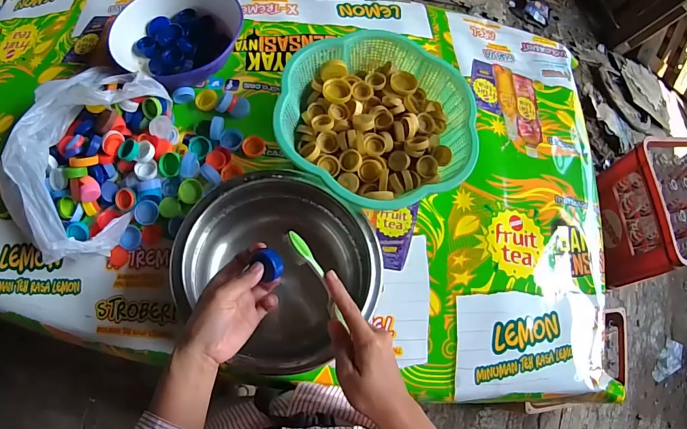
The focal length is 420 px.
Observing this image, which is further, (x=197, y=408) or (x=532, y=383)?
(x=532, y=383)

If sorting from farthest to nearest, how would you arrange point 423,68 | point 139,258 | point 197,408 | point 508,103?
point 508,103 → point 423,68 → point 139,258 → point 197,408

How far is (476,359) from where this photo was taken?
503 mm

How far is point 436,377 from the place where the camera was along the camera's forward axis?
1.623 feet

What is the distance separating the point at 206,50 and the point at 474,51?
0.462 meters

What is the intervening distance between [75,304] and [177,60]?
0.387 metres

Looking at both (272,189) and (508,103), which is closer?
(272,189)

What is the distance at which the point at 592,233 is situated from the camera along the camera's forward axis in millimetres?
604

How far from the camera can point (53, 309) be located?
0.450m

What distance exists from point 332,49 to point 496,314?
0.426m

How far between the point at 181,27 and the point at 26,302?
48.7 cm

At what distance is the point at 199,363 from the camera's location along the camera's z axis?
1.140 ft

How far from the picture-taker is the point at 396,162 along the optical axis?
0.547m

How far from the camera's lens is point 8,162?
39.2cm

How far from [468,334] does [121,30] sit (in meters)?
0.666

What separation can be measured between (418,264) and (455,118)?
0.210 meters

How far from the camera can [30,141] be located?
436 millimetres

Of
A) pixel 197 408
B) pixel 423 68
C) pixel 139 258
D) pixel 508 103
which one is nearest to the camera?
pixel 197 408

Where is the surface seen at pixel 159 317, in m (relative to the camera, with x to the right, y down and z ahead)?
(-0.226, 0.130, 0.476)

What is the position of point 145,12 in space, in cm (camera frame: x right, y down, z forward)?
(-31.9, -33.8, 57.8)

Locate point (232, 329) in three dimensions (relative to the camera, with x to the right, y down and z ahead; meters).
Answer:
(-0.103, 0.108, 0.374)

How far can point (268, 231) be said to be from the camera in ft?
1.674
